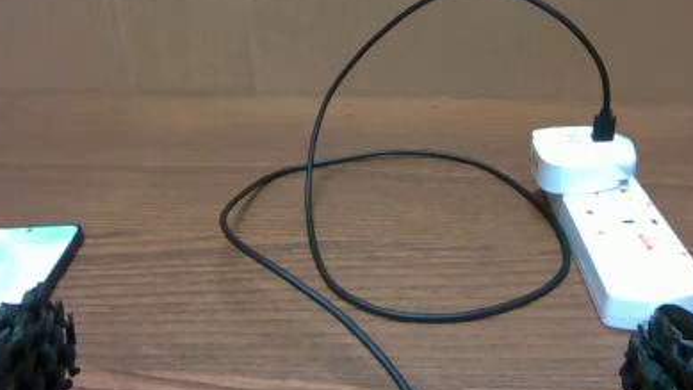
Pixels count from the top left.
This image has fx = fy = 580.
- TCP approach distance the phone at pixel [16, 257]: 0.237 metres
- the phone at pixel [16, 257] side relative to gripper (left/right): left
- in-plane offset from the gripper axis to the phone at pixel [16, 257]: 0.234 metres left and 0.171 metres down
